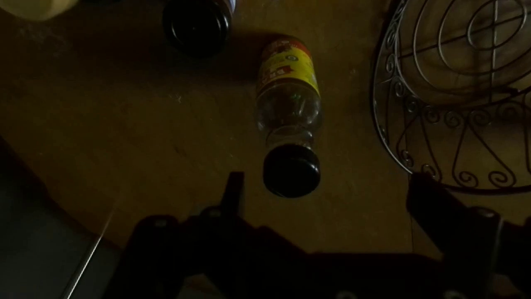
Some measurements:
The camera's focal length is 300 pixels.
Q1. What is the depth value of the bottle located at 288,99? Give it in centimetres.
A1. It's about 24.8 centimetres away.

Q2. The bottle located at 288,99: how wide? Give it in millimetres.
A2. roughly 55 millimetres

